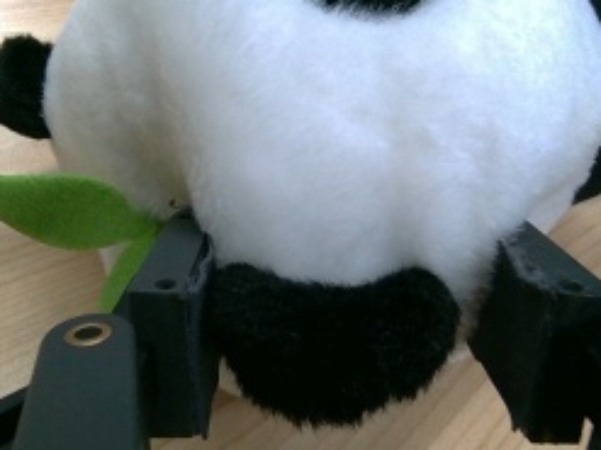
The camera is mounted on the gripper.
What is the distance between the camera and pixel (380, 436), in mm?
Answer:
149 mm
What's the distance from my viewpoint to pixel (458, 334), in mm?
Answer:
95 mm
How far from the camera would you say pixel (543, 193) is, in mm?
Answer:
91 mm
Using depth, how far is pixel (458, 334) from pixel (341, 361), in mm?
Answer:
26 mm
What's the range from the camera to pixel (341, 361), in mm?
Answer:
81 mm
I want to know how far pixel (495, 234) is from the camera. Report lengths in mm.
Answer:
87 mm
